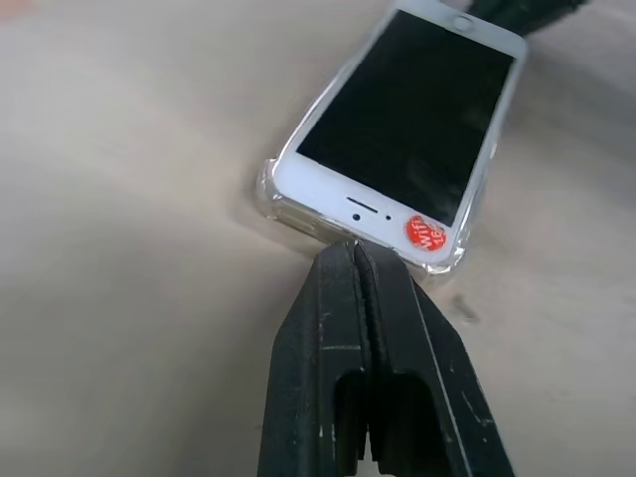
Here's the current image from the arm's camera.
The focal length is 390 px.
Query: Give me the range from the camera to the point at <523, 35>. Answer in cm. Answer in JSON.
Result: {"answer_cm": 16.2}
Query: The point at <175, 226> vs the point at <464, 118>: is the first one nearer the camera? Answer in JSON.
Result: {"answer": true}
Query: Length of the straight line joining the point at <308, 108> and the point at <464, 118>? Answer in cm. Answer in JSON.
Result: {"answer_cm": 5.3}
